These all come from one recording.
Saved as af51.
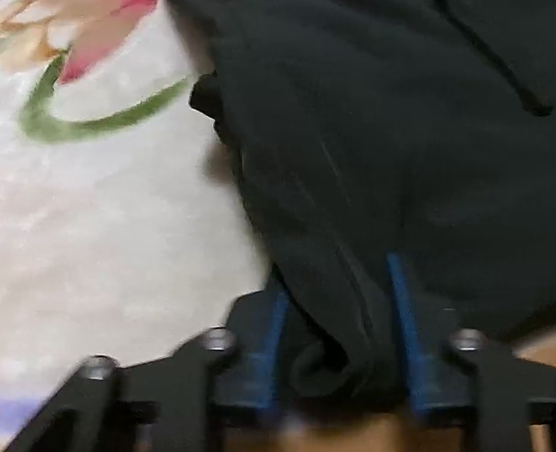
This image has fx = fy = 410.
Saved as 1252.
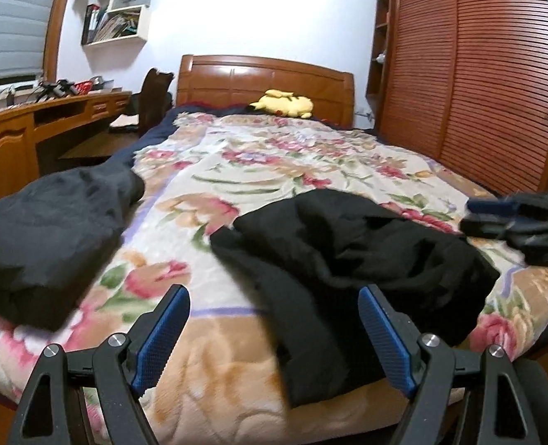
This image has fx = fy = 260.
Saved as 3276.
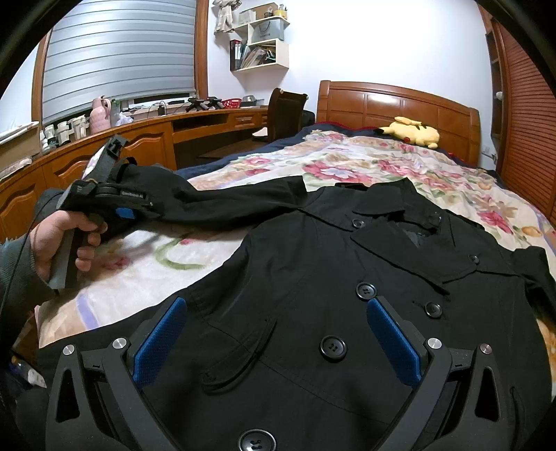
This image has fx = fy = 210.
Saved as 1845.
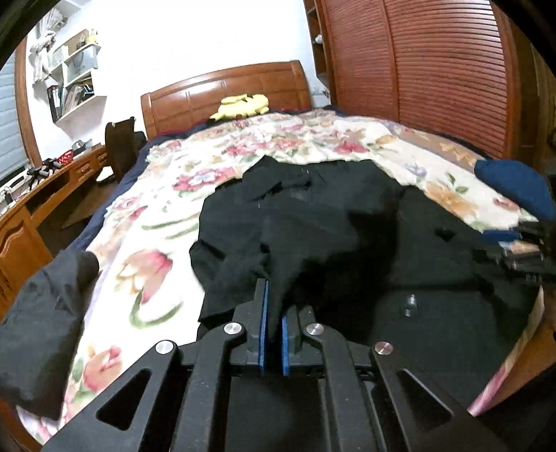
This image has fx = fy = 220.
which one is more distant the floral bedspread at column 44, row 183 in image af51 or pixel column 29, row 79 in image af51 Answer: I think pixel column 29, row 79 in image af51.
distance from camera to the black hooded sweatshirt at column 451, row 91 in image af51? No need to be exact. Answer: Estimated at 146 millimeters.
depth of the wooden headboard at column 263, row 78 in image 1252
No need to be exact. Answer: It's 1749 millimeters away.
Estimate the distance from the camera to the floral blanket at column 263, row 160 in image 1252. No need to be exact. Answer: The depth is 784 millimeters.
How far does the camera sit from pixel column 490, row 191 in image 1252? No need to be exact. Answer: Close to 788 millimeters.
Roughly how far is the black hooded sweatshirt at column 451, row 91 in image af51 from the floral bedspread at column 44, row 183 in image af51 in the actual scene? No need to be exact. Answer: 177 millimeters or so.
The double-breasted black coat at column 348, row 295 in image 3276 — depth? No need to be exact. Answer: Roughly 211 millimeters from the viewpoint.
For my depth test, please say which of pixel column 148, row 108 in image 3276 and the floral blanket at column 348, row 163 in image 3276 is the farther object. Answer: I think pixel column 148, row 108 in image 3276.
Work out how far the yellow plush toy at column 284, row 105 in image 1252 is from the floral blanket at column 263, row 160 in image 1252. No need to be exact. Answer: approx 1094 millimeters
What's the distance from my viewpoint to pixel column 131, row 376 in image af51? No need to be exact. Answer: About 76 millimeters.
